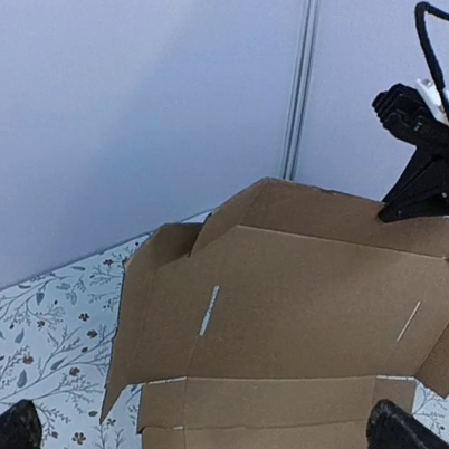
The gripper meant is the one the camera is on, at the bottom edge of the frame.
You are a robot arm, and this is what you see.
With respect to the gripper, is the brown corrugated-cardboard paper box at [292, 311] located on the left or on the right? Right.
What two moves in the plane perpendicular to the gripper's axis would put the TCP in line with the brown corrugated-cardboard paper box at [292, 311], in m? Right 0.09 m, down 0.14 m.
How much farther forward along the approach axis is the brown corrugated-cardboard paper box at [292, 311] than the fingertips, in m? 0.23 m.
